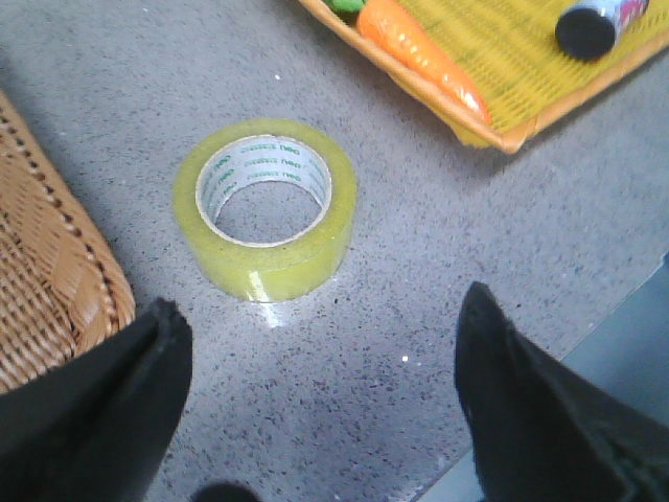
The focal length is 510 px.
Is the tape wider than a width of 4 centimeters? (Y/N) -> Y
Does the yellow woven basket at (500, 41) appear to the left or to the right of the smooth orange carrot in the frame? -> right
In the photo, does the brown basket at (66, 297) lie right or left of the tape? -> left
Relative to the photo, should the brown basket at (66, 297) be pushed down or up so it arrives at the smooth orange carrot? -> up
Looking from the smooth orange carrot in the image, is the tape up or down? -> down
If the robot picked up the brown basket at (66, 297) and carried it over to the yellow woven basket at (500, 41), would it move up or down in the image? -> up
